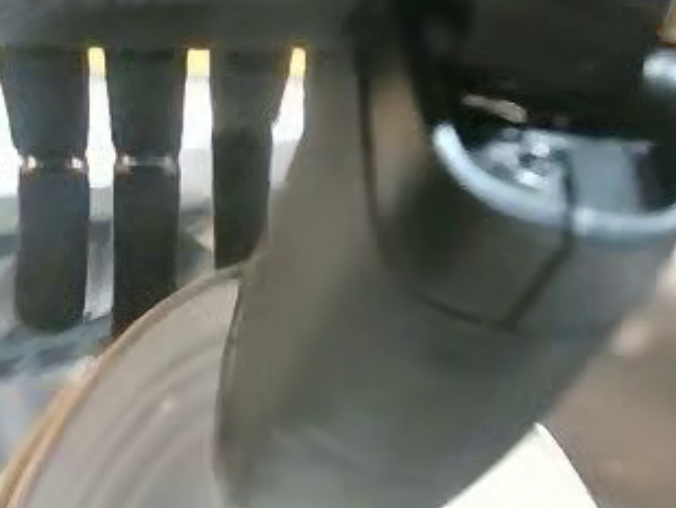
Report the depth value at pixel [500, 367]. I need it in cm. Reply in plain English. 6.6 centimeters or so.
Who's closer to the camera, pixel [664, 121] or pixel [46, 506]? Reply in plain English. Should be pixel [664, 121].
Of the two, pixel [504, 46] and pixel [439, 467], which is closest to the camera? Reply in plain English. Closer: pixel [504, 46]
I want to know how far pixel [504, 46] is from pixel [500, 367]. I need it in cm. Reply in plain English. 2.9 centimeters or so.
what is distance of pixel [260, 46] to the camera
I need it in cm. Reply in plain English. Its depth is about 7.4 centimeters.
From the camera, how far is pixel [487, 448], in cm? Reply in plain English. Its depth is about 7.6 centimeters.
